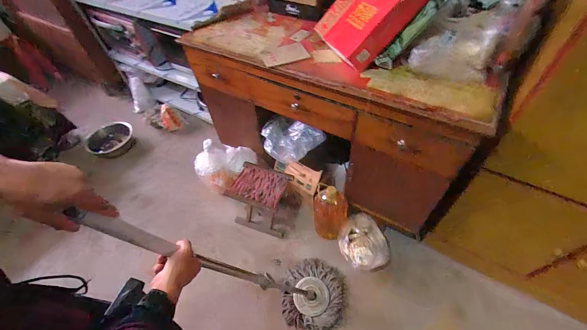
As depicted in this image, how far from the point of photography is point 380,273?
123.1 cm

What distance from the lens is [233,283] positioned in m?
1.18

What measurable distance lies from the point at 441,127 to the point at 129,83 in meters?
2.30

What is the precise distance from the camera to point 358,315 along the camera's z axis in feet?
3.79

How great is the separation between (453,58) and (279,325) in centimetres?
120.1

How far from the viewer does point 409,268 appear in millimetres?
1195

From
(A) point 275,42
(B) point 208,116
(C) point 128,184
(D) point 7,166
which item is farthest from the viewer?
(B) point 208,116

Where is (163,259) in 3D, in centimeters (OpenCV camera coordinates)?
(-27.6, 20.1, 56.1)

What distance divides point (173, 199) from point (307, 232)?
87.4 centimetres

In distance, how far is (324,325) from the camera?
1.13m

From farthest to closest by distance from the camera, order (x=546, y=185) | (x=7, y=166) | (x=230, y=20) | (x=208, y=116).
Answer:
1. (x=208, y=116)
2. (x=230, y=20)
3. (x=546, y=185)
4. (x=7, y=166)

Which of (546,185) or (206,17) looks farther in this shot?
(206,17)

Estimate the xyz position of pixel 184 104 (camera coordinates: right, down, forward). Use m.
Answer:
(-0.864, -0.480, 2.082)

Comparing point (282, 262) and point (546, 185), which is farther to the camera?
point (282, 262)

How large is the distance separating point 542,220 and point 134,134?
7.736ft

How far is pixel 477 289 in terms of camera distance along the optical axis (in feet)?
3.54

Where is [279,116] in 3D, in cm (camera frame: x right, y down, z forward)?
(-6.5, -23.1, 125.8)

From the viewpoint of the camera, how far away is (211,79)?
1.26 meters

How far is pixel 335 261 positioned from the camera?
4.210 ft

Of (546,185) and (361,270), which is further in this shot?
(361,270)

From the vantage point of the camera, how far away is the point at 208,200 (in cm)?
163.1

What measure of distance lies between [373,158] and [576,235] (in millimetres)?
657

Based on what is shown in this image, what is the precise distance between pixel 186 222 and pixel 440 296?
1.34m
